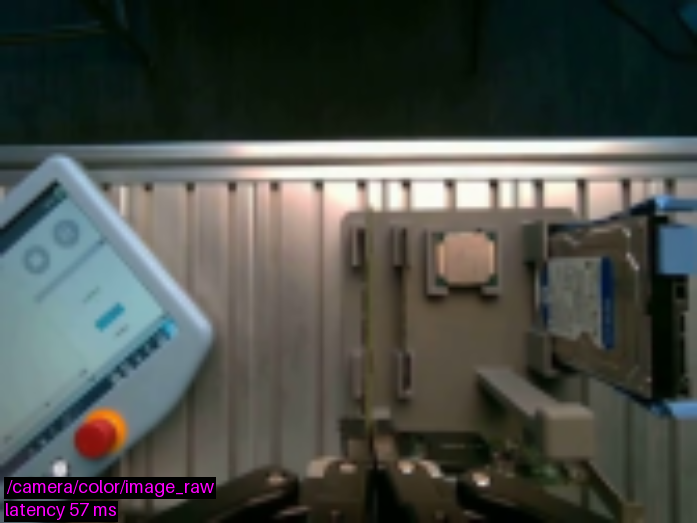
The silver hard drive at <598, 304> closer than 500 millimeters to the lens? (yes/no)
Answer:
Yes
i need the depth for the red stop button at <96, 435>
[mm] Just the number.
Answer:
335
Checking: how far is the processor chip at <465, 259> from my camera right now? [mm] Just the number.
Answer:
364
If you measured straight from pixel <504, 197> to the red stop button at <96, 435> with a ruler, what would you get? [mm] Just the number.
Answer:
396
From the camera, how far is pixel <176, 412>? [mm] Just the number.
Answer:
390
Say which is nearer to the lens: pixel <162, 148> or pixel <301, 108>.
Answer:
pixel <162, 148>
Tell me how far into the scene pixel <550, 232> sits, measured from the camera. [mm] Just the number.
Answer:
346
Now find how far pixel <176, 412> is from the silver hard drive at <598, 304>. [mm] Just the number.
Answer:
356
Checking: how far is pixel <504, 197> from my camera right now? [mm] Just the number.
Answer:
387
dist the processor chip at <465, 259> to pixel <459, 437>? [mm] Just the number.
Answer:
144
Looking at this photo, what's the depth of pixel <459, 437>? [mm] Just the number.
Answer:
340
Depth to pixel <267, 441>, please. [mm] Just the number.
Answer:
386
